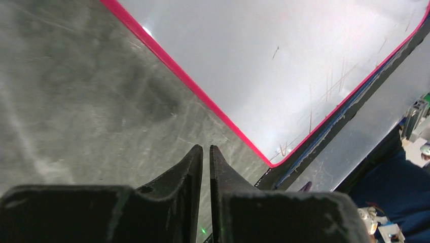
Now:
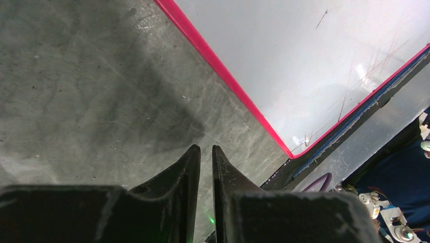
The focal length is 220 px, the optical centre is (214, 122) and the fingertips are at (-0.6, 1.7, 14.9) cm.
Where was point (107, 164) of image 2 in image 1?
[112, 168]
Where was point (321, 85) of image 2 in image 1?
[286, 102]
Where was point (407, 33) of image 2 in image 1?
[354, 59]
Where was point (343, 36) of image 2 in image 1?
[297, 64]
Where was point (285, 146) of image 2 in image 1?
[263, 155]
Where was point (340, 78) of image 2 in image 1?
[303, 96]
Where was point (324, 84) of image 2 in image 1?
[289, 101]
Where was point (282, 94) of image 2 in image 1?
[253, 110]
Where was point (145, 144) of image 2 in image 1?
[142, 151]
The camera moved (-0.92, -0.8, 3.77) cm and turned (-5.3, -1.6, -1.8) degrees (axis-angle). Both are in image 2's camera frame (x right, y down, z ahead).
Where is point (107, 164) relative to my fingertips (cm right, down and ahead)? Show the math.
Same point in image 1: (112, 168)
Lens distortion: small
Without the rotation = (112, 168) rotated by (5.3, 1.6, 1.8) degrees = (120, 144)
Shift in y = 144 − 164 = -20 px
Pixels from centre = 144 − 122 = 22 px
Depth = (focal length × move down − pixels from centre × move ahead) ÷ shift = (220 × (-0.8) − 22 × 3.77) ÷ (-20) = (-176 − 82.94) ÷ (-20) = -258.94 ÷ (-20) = 12.9 cm
Right of the camera = (x − centre x) × depth ÷ focal length = (107 − 214) × 12.9 ÷ 220 = -6.3 cm
Down from the camera = (y − centre y) × depth ÷ focal length = (164 − 122) × 12.9 ÷ 220 = 2.5 cm
From the fingertips = (right, down, depth) − fingertips = (-6.3, 2.5, 12.9) − (-0.6, 1.7, 14.9) = (-5.7, 0.8, -2.0) cm
Between the fingers? no
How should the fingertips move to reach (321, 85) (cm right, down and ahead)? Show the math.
Same point in image 1: (286, 102)
Lens distortion: small
Without the rotation = (286, 102) rotated by (5.3, 1.6, 1.8) degrees = (295, 83)
Shift in x = 295 − 321 = -26 px
Pixels from centre = 295 − 214 = 81 px
Depth = (focal length × move right − pixels from centre × move ahead) ÷ shift = (220 × (-0.92) − 81 × 3.77) ÷ (-26) = (-202.4 − 305.37) ÷ (-26) = -507.77 ÷ (-26) = 19.5 cm
Right of the camera = (x − centre x) × depth ÷ focal length = (321 − 214) × 19.5 ÷ 220 = 9.5 cm
Down from the camera = (y − centre y) × depth ÷ focal length = (85 − 122) × 19.5 ÷ 220 = -3.3 cm
From the fingertips = (right, down, depth) − fingertips = (9.5, -3.3, 19.5) − (-0.6, 1.7, 14.9) = (10.1, -5.0, 4.6) cm
Between the fingers? no
